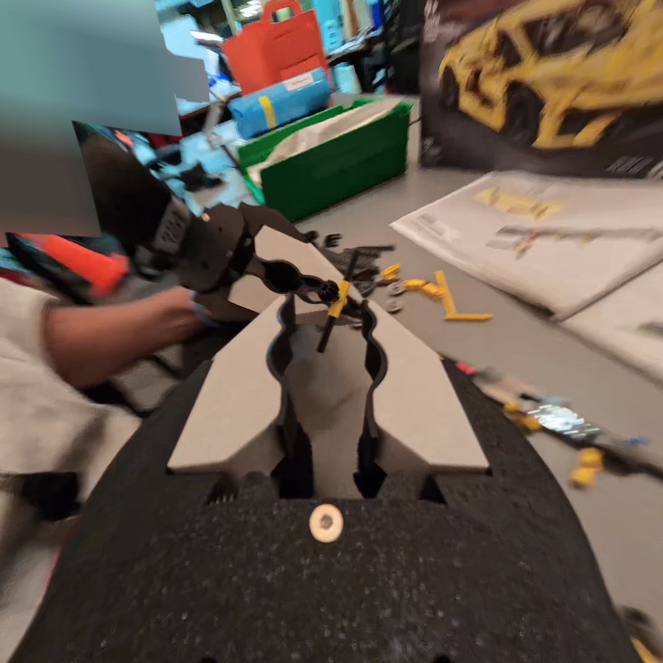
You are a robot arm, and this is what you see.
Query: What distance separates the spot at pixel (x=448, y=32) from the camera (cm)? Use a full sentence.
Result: In camera coordinates, the spot at pixel (x=448, y=32) has a depth of 38.1 centimetres.
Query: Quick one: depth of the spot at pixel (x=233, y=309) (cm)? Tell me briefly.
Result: The depth of the spot at pixel (x=233, y=309) is 20.6 centimetres.
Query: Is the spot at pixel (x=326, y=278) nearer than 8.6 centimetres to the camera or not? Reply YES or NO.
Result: NO
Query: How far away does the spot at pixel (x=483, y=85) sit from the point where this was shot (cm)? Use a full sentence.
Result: In camera coordinates, the spot at pixel (x=483, y=85) has a depth of 38.7 centimetres.
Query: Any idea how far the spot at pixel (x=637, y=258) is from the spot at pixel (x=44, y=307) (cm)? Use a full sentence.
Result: The spot at pixel (x=637, y=258) and the spot at pixel (x=44, y=307) sit about 60.4 centimetres from each other.
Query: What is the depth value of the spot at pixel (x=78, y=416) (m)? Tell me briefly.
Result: The depth of the spot at pixel (x=78, y=416) is 0.243 metres.
